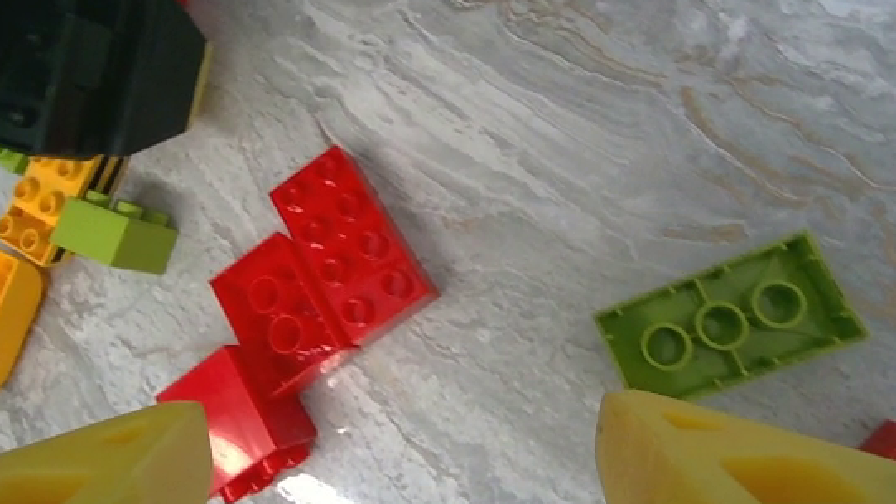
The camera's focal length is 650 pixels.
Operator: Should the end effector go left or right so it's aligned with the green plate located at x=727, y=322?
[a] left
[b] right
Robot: b
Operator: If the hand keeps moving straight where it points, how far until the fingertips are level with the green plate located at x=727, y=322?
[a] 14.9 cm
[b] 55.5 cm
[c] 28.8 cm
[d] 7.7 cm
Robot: d
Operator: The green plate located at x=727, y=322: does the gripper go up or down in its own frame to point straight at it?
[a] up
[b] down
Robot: b
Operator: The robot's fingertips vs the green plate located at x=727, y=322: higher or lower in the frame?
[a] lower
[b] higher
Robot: a
